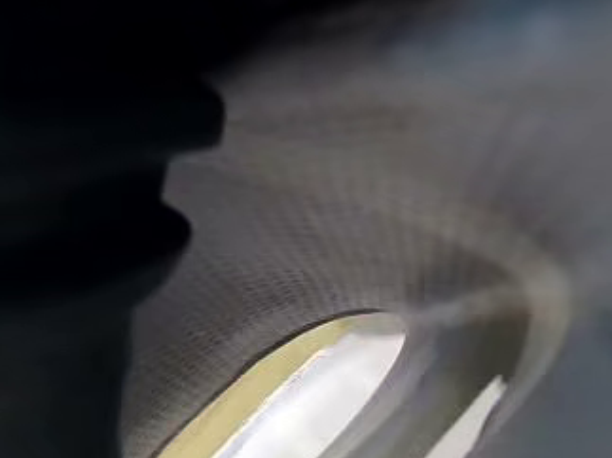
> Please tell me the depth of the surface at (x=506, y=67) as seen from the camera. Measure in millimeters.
Approx. 64 mm.
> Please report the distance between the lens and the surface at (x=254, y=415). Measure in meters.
Approx. 0.11 m.
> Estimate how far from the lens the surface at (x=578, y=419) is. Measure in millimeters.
Approx. 84 mm.
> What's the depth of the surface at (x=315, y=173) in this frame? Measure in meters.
Approx. 0.07 m.
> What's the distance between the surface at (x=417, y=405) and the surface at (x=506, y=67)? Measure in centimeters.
Approx. 6 cm.
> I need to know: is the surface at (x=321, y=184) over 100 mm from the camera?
No.
